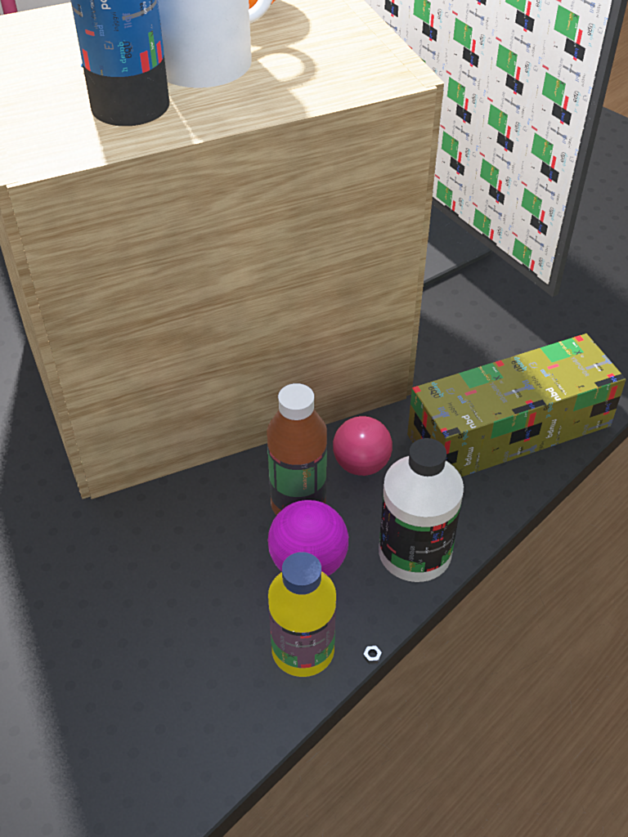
What's the distance to the box seen at x=518, y=404 from the camera position? Report lengths in centimeters. Just the number.
95.0
What's the distance to the bottle seen at x=420, y=512 from the camera position? Report lengths in centimeters. Just the number.
82.8
What's the distance to the ball seen at x=362, y=445 from the camera position? Report lengths in centimeters. Just the number.
94.2
What's the distance to the point at x=562, y=442 from the camera position? Report lengths in centimeters. Just the number.
100.9
What's the distance to the point at x=145, y=381 from the camera position? Report lengths in centimeters. Just the number.
88.2
What's the distance to the point at x=273, y=472 from the camera position? Report lengths in centimeters. Just the number.
90.3
Give the 3D distance separating the point at x=405, y=496 and the ball seen at x=362, y=445. Report lengths in centimeters. Just the number.
12.2
